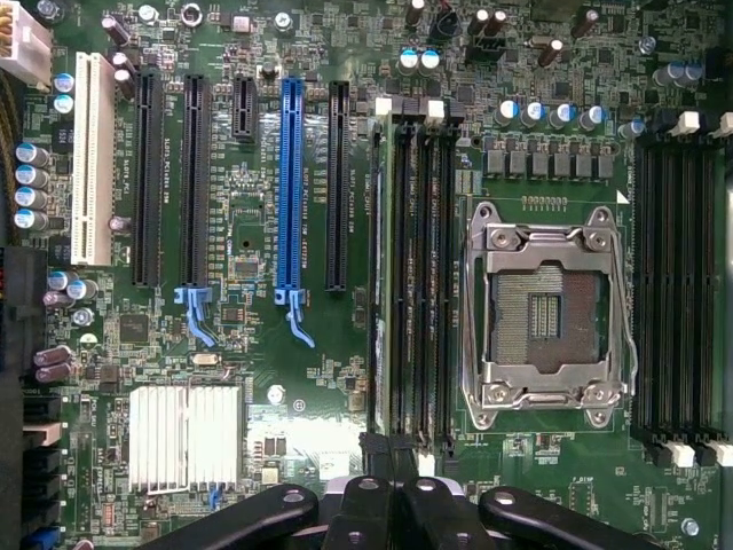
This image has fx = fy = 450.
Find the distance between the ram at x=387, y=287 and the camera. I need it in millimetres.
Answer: Estimated at 179 millimetres.
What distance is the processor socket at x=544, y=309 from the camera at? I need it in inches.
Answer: 8.2 inches.
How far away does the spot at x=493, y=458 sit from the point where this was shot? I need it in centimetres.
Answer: Maybe 20.9 centimetres.
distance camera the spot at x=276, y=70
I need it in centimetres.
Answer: Looks like 20.3 centimetres.
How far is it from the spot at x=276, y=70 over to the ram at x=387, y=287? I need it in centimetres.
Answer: That's roughly 11.2 centimetres.
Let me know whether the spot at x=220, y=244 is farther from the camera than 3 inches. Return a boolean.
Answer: True
